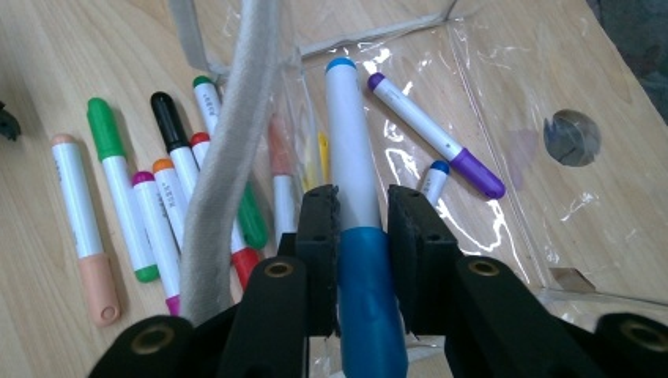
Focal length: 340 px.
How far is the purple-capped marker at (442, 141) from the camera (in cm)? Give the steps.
Physical size ≈ 13.4 cm
Edge pixels: (371, 75), (500, 195)
Size in the image = √((500 - 371)² + (195 - 75)²) = 176 px
Depth = focal length × physical size / size in the image = 340 × 13.4 / 176 = 25.9 cm
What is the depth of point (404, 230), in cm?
8.9
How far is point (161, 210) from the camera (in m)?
0.235
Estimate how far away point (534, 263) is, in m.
0.265
